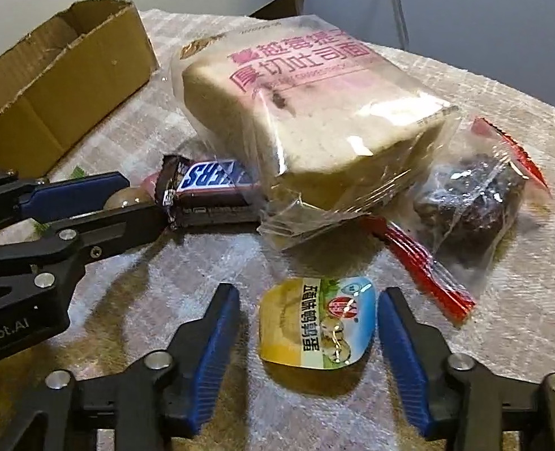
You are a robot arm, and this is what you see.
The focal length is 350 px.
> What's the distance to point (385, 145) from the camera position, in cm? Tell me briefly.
Depth: 10.9 cm.
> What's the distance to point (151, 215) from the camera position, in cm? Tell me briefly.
Depth: 14.6 cm.
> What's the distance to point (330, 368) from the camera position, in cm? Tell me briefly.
Depth: 9.6 cm.
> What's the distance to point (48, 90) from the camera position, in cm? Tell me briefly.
Depth: 17.4 cm.
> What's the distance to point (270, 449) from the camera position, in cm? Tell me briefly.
Depth: 10.3 cm.
